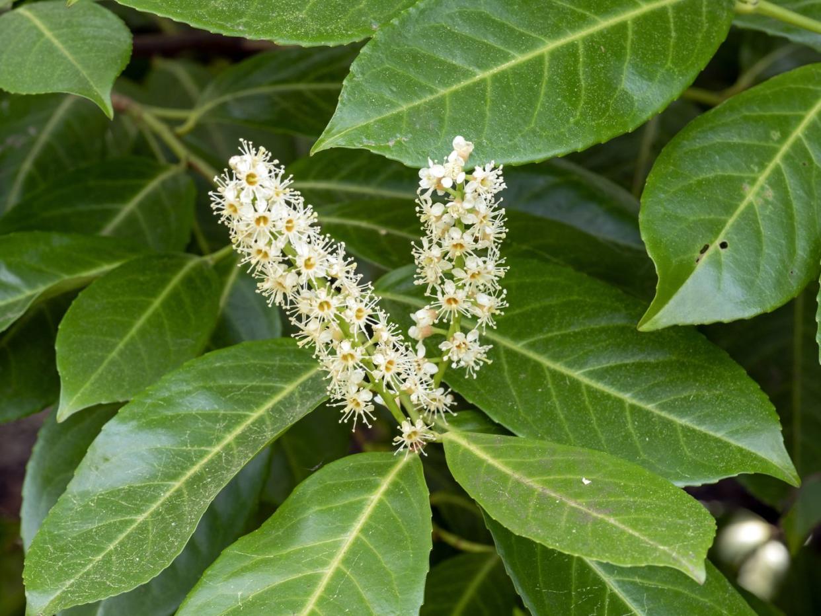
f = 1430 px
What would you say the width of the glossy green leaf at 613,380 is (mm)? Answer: 45
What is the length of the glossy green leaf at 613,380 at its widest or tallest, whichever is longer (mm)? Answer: 131
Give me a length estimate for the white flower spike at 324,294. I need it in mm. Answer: 94
